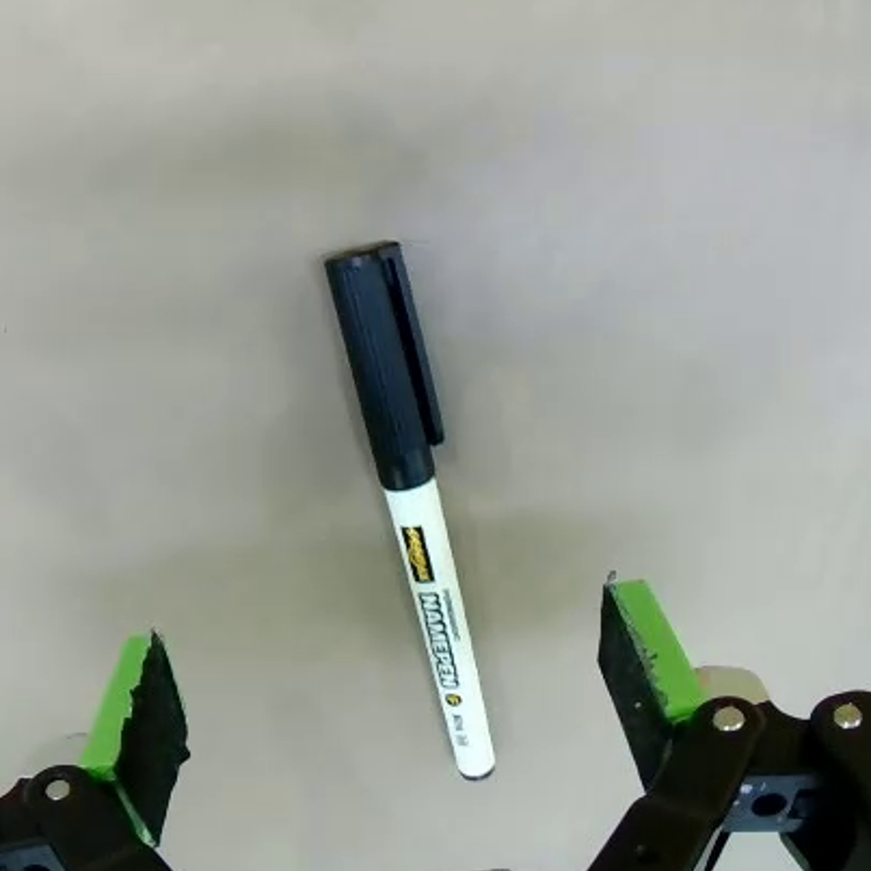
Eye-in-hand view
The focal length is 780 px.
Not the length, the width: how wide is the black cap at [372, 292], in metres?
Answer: approx. 0.016 m
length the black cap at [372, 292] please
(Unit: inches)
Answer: approx. 2.1 in
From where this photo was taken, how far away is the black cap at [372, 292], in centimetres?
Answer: approx. 15.8 cm
